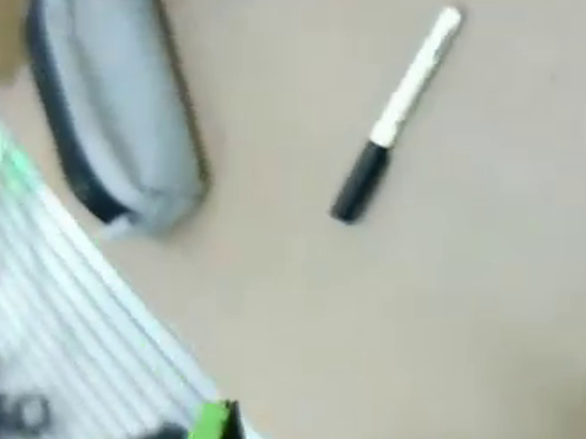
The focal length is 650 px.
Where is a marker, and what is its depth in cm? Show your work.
Pixel: (400, 115)
Edges: (342, 220), (453, 6)
Apparent span = √((453 - 342)² + (220 - 6)²) = 241 px
Real span ≈ 13.6 cm
Depth = focal length · real span / apparent span = 650 · 13.6 / 241 = 36.7 cm
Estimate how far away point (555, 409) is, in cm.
33.5
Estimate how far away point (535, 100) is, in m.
0.332
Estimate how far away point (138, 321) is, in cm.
65.1
